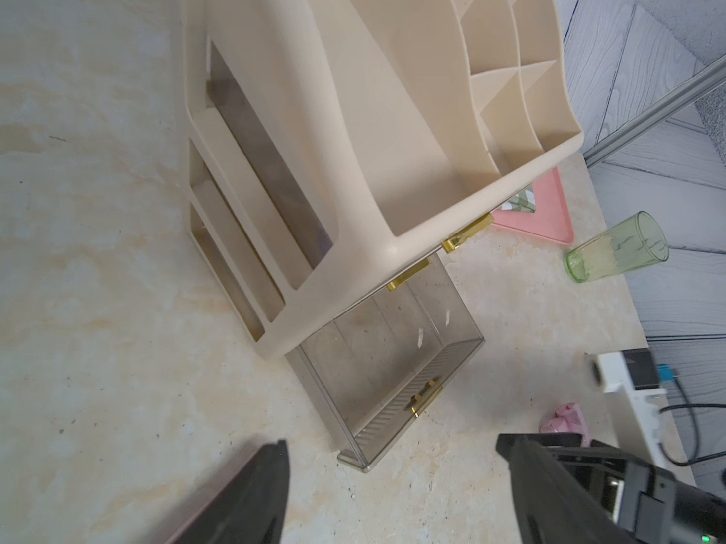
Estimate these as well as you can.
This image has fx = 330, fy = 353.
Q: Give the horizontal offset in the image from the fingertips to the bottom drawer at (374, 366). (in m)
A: left by 0.018 meters
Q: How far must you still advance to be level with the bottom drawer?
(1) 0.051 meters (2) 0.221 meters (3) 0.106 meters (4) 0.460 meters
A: 2
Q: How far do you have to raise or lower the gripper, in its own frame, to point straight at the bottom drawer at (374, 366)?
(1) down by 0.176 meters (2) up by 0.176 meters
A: 1
